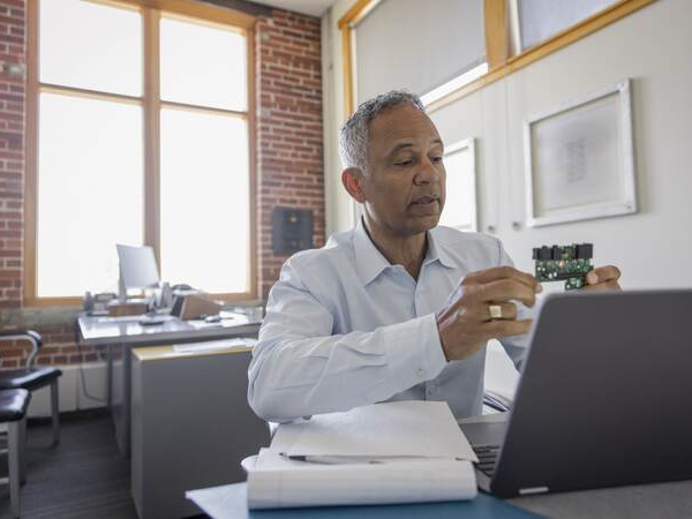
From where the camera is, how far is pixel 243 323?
275cm

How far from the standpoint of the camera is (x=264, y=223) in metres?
4.72

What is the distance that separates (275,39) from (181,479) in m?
4.16

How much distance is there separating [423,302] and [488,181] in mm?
2071

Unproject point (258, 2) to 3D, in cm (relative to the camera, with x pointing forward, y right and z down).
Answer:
(473, -84, -248)

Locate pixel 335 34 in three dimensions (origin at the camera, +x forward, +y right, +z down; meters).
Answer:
(4.89, -0.11, -2.25)

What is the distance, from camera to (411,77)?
3.87 m

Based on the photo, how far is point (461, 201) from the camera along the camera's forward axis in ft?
11.0

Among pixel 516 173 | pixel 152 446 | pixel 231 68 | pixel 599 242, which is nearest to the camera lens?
pixel 152 446

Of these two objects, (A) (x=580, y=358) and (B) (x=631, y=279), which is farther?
(B) (x=631, y=279)

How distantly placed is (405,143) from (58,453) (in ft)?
9.76

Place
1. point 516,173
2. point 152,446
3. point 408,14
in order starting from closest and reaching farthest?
point 152,446 → point 516,173 → point 408,14

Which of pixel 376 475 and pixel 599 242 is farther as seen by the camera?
pixel 599 242

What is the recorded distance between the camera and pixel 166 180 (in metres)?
4.45

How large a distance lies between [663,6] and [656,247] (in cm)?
103

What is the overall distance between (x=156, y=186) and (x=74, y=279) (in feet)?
3.45

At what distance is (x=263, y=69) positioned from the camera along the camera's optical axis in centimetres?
476

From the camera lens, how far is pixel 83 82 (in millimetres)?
4171

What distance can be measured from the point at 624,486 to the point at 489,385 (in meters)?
2.48

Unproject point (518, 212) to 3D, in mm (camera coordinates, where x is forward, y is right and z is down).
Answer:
(2861, 999, -270)

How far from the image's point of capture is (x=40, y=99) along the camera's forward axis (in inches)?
158

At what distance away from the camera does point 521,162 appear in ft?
9.28

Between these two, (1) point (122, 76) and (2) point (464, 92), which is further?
(1) point (122, 76)
